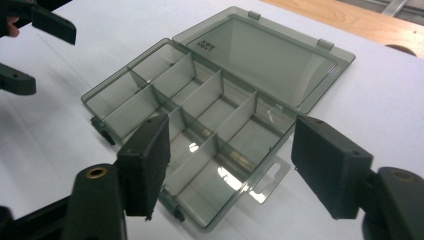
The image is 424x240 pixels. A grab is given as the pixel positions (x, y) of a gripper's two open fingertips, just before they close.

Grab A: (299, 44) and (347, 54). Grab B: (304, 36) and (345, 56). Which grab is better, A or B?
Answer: B

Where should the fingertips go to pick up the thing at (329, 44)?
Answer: [[319, 52], [329, 40]]

